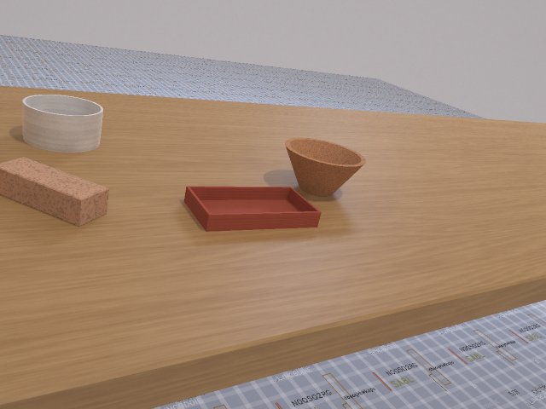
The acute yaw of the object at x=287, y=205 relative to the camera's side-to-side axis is 27°.
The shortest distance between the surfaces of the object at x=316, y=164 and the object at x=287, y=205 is 24 mm.
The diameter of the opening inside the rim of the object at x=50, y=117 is 67 mm.
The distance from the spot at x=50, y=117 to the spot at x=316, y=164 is 243 mm.
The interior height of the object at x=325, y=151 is 35 mm.
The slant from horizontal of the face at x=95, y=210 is 90°.
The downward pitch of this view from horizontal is 22°.
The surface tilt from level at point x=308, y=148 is 60°.
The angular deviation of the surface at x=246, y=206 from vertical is 90°.
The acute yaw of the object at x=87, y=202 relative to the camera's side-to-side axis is 22°.
